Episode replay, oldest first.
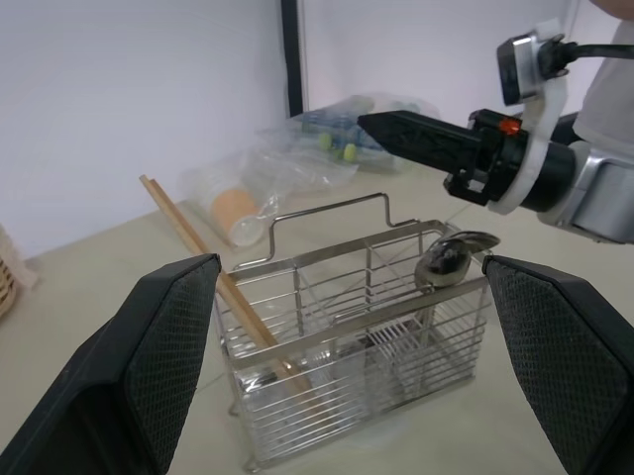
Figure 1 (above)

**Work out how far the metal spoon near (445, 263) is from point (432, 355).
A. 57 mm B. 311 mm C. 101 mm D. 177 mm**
C

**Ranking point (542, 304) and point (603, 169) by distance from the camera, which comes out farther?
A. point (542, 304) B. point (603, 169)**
B

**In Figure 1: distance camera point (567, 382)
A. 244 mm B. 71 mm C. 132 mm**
B

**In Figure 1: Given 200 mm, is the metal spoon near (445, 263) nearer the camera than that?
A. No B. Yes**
A

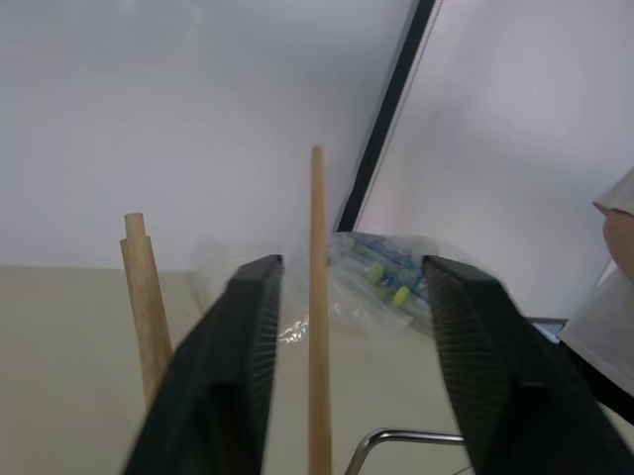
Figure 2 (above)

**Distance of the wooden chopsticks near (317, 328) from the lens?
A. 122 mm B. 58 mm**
A

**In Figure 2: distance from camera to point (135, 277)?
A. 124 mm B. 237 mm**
A

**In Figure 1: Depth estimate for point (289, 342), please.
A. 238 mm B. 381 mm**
A

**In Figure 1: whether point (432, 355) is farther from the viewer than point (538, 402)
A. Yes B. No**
A

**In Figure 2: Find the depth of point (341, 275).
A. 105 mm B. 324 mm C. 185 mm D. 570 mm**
D

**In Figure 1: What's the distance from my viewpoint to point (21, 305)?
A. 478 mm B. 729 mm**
A

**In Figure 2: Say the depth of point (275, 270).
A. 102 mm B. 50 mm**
A

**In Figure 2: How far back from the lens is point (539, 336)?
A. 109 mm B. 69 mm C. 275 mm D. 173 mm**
B

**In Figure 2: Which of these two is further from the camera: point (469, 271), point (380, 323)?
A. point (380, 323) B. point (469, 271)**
A

